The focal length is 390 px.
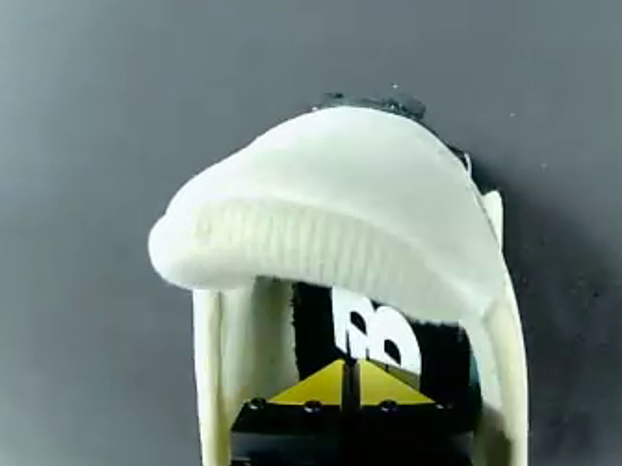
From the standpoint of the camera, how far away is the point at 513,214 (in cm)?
14.0

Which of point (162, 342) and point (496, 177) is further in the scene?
point (162, 342)

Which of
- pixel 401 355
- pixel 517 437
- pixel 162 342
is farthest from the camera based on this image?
pixel 162 342

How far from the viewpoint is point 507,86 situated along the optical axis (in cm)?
13.6

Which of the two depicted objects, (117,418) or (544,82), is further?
(117,418)

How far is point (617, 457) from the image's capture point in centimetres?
13.0

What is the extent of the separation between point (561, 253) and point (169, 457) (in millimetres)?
231

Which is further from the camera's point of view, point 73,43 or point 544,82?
point 73,43

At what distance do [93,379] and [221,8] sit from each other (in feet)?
0.72

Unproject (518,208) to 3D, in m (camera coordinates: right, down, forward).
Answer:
(0.082, -0.009, 0.140)

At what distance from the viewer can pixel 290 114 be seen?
0.522 ft

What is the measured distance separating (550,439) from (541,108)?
0.498 ft

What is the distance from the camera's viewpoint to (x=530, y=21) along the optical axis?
13.1 centimetres

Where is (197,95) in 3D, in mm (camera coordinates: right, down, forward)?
(-54, -63, 169)

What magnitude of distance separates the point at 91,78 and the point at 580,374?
293mm

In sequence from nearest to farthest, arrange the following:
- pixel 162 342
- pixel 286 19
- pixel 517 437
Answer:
pixel 517 437 < pixel 286 19 < pixel 162 342

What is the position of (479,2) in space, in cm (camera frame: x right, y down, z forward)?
(7.1, -10.0, 13.6)

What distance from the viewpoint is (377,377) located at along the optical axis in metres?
0.09

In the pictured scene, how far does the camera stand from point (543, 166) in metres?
0.14

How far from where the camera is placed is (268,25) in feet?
0.52

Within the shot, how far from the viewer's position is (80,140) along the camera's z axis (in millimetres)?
190

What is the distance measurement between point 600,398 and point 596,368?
1.8 centimetres
